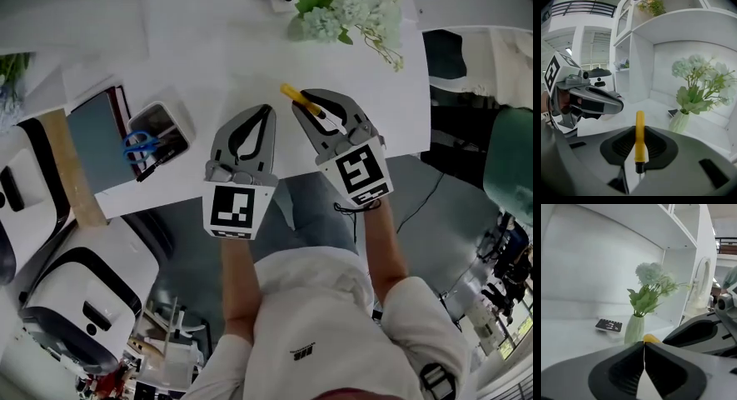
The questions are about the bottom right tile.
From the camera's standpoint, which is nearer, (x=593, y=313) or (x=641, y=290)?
(x=641, y=290)

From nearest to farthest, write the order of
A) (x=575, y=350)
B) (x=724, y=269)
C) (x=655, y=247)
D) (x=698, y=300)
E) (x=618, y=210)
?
(x=575, y=350), (x=618, y=210), (x=655, y=247), (x=698, y=300), (x=724, y=269)

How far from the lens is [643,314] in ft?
0.91

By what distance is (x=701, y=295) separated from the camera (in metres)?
1.35

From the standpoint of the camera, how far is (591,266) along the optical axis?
0.40m

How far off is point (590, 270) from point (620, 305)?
0.802 ft

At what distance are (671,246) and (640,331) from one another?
559mm

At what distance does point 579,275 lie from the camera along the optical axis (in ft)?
1.26

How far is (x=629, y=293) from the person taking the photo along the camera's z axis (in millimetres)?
570

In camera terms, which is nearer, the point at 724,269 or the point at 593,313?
the point at 593,313

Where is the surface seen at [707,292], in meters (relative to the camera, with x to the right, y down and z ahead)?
(1.245, -0.167, 1.531)

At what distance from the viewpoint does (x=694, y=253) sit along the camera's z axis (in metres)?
0.47

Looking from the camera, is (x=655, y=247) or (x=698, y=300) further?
(x=698, y=300)

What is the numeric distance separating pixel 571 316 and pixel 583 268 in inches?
8.81

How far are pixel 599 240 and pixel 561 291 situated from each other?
286 mm

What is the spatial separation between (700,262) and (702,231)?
1.492 feet

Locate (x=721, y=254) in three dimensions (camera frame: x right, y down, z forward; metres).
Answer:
(3.284, -1.865, 2.847)

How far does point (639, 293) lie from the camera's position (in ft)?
0.86

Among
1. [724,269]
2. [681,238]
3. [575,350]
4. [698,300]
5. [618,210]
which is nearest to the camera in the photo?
[575,350]

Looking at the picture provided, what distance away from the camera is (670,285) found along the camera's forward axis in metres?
0.25

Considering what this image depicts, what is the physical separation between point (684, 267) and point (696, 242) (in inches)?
6.37

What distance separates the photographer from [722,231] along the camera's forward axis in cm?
301.7

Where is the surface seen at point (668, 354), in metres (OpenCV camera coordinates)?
(0.024, 0.045, 0.075)
